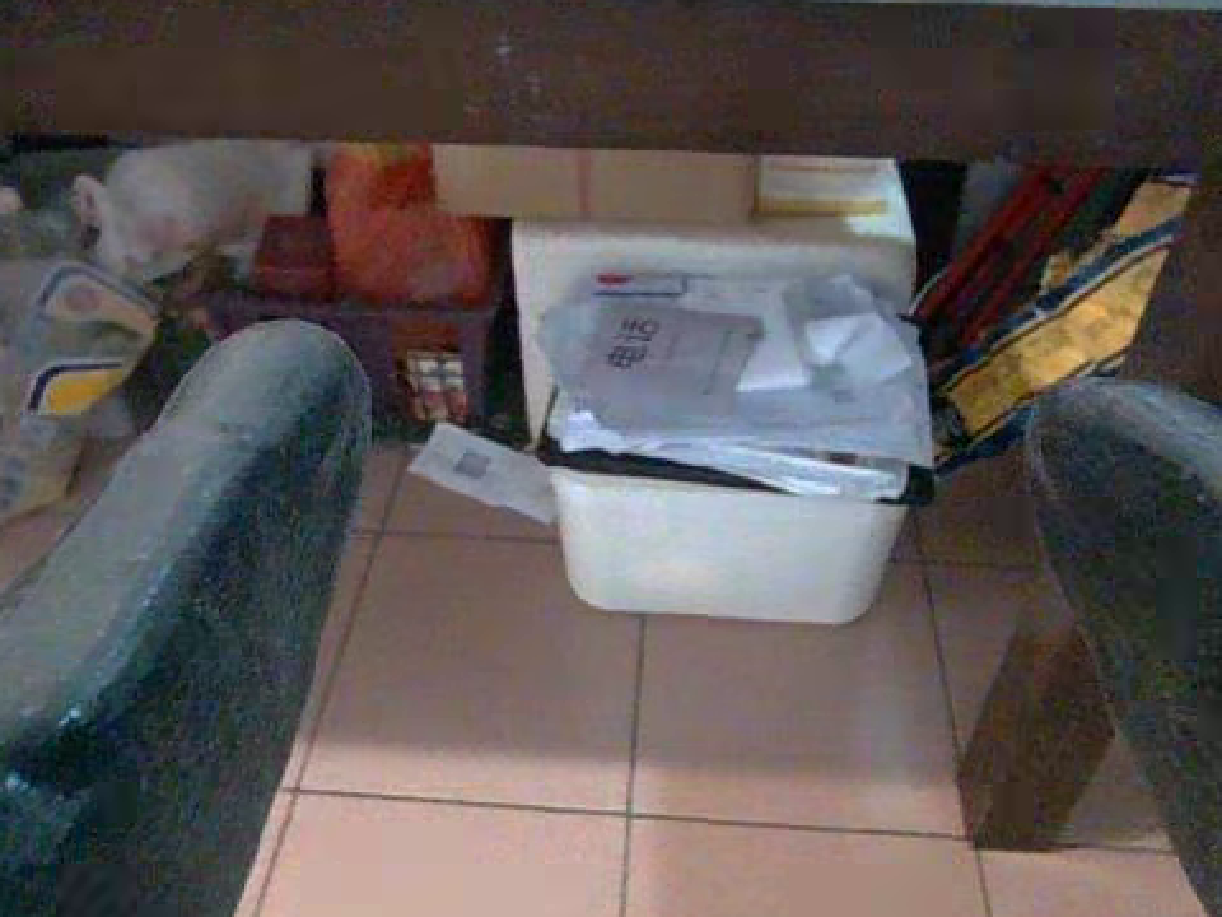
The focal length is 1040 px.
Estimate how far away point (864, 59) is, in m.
0.395
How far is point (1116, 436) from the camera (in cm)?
8.9
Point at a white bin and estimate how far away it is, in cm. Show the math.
Position in the image: (653, 548)
Opposite edges: (562, 536), (881, 570)
Size in the image = sqrt((881 - 562)**2 + (570 - 536)**2) = 321 px
Real size ~ 28.0 cm
Distance from the camera = focal length * real size / size in the image = 1040 * 28.0 / 321 = 90.7 cm
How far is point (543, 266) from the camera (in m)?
0.994
